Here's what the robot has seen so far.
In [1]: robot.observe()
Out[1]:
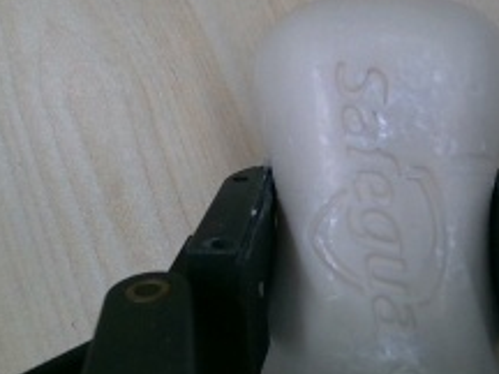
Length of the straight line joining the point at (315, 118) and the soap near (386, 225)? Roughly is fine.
2 cm
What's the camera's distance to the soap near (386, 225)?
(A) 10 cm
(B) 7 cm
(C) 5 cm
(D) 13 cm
(B) 7 cm
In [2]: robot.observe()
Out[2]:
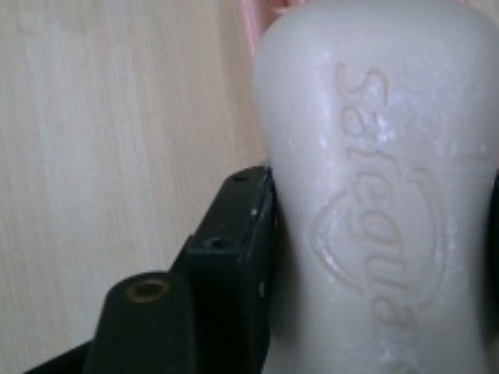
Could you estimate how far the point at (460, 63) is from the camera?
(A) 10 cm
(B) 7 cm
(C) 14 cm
(B) 7 cm
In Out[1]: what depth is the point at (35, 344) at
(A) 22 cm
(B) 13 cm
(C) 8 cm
(B) 13 cm
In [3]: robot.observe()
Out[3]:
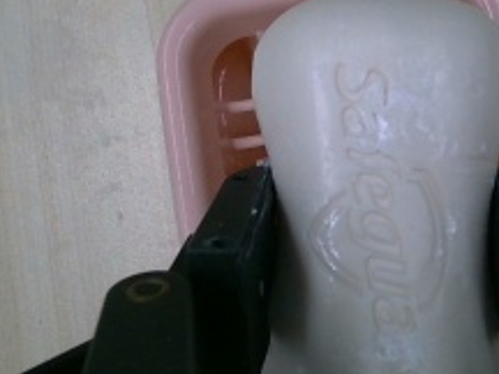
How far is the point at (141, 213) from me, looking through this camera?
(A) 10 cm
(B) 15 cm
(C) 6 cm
(B) 15 cm
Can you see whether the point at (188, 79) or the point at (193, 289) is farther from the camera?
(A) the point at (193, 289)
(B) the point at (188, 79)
(B) the point at (188, 79)
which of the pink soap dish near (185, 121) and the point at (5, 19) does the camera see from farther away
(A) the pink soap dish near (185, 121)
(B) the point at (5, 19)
(B) the point at (5, 19)
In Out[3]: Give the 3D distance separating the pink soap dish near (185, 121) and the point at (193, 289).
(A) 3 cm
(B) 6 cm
(B) 6 cm
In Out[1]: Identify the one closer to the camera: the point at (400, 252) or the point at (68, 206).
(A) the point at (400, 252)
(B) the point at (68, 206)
(A) the point at (400, 252)
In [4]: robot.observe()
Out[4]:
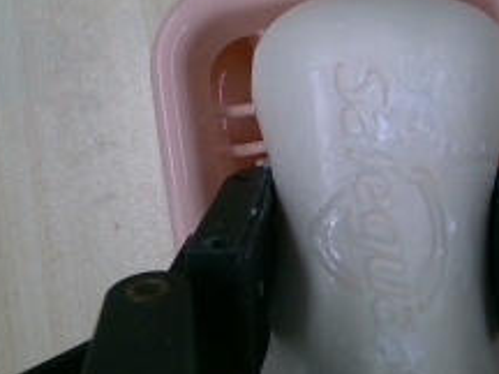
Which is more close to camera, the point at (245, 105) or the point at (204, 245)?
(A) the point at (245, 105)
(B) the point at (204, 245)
(B) the point at (204, 245)
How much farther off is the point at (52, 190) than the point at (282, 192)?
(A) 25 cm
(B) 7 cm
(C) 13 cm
(B) 7 cm
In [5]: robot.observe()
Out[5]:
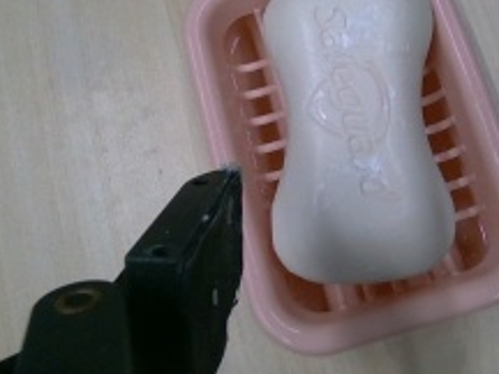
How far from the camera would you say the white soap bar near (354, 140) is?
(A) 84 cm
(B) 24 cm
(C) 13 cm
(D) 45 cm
(C) 13 cm
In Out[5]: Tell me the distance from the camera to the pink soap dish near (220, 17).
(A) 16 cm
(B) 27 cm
(A) 16 cm
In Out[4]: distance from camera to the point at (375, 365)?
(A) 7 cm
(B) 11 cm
(A) 7 cm
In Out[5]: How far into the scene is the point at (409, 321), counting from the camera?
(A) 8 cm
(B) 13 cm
(B) 13 cm
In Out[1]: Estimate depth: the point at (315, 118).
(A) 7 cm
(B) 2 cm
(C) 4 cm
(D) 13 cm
(A) 7 cm
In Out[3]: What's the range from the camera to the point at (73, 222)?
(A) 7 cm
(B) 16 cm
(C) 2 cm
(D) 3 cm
(B) 16 cm
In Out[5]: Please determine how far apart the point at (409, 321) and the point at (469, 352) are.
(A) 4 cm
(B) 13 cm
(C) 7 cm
(A) 4 cm
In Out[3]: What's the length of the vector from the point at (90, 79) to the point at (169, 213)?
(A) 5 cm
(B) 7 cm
(A) 5 cm
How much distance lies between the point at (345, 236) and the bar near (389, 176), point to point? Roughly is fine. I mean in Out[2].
1 cm
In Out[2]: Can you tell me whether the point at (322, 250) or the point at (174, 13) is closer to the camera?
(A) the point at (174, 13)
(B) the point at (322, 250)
(B) the point at (322, 250)
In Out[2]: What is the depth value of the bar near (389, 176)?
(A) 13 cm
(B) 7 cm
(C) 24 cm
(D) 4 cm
(B) 7 cm
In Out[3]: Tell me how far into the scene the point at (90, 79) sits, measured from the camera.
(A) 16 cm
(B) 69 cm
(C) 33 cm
(A) 16 cm
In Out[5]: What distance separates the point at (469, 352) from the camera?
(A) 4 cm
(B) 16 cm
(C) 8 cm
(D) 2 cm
(B) 16 cm
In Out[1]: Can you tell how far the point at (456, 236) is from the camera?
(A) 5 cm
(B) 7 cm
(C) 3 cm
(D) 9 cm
(B) 7 cm
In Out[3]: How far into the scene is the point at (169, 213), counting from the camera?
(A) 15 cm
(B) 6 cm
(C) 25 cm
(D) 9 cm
(A) 15 cm
